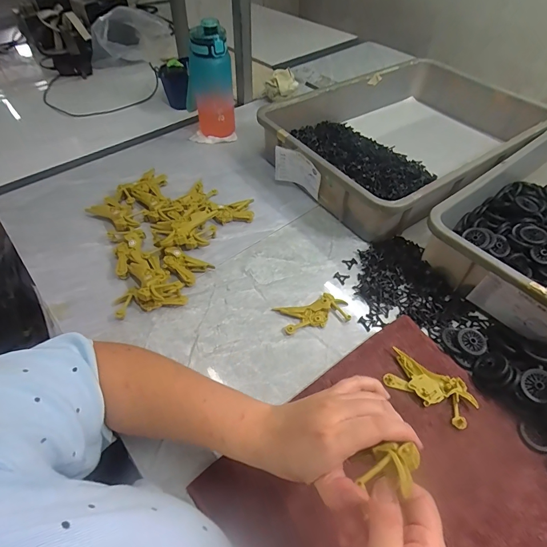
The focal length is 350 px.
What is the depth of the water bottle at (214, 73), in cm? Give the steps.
Endpoints: (205, 18), (212, 142)
Real size ≈ 25.8 cm
Apparent size = sqrt((212 - 205)^2 + (142 - 18)^2) = 124 px
Distance from the camera = focal length * real size / apparent size = 350 * 25.8 / 124 = 72.8 cm
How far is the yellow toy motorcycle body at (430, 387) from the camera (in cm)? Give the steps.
Endpoints: (395, 356), (479, 408)
Real size ≈ 11.9 cm
Apparent size = sqrt((479 - 395)^2 + (408 - 356)^2) = 99 px
Distance from the camera = focal length * real size / apparent size = 350 * 11.9 / 99 = 42.1 cm
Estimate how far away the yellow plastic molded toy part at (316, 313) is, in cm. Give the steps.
Endpoints: (284, 331), (349, 314)
Real size ≈ 9.6 cm
Apparent size = sqrt((349 - 284)^2 + (331 - 314)^2) = 67 px
Distance from the camera = focal length * real size / apparent size = 350 * 9.6 / 67 = 50.1 cm
